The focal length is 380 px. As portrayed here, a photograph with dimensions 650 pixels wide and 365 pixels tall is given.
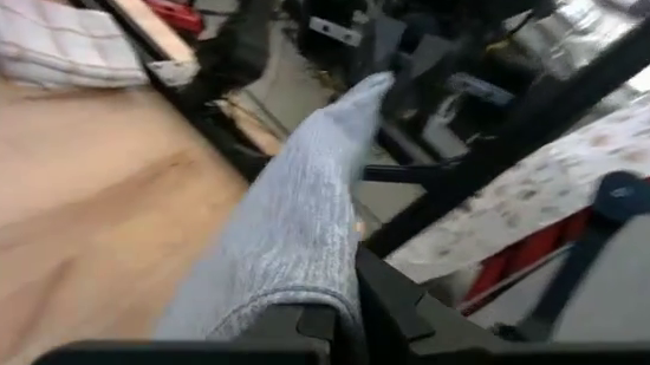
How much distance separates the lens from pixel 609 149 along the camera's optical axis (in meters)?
2.10

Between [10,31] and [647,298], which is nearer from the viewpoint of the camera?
[10,31]

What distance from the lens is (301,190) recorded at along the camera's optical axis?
4.30 inches

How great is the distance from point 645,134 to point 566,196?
52.3 cm

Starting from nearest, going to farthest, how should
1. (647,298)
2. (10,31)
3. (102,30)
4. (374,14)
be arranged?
(374,14) → (10,31) → (102,30) → (647,298)

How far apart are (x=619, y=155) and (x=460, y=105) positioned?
2171 millimetres

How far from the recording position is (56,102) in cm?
43.6

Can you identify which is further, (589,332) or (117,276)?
(589,332)

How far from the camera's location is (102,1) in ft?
2.06

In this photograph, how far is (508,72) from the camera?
0.973 ft

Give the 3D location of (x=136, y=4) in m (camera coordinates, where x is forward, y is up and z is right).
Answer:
(0.717, 0.340, -0.360)

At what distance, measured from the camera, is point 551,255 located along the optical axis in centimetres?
199.7

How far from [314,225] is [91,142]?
1.438 feet

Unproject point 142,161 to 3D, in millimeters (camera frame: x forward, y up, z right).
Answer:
(470, 27, -230)

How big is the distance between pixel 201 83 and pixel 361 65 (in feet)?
1.14

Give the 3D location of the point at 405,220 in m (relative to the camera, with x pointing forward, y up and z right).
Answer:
(0.535, -0.053, 0.111)

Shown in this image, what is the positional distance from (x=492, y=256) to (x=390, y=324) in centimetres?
243.5

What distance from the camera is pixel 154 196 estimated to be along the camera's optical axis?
447mm

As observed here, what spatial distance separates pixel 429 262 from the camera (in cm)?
242.9

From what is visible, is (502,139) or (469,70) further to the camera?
(502,139)

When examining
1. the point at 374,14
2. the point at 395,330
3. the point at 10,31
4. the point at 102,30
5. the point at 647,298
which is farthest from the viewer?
the point at 647,298

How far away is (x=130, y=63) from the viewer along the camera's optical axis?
20.94 inches

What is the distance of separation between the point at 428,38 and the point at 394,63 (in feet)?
0.11
